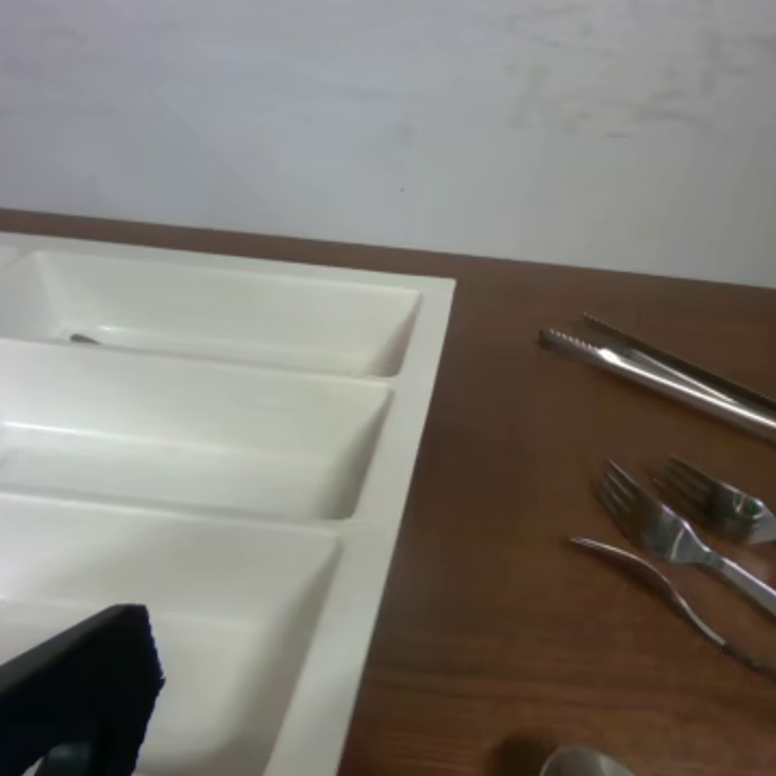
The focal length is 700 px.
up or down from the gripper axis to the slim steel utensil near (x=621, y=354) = down
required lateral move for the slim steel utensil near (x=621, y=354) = right
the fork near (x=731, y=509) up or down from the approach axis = down
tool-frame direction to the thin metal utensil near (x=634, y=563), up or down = down
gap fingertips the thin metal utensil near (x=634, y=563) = 241 mm
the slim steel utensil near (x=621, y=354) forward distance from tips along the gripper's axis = 366 mm
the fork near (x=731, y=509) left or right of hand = right
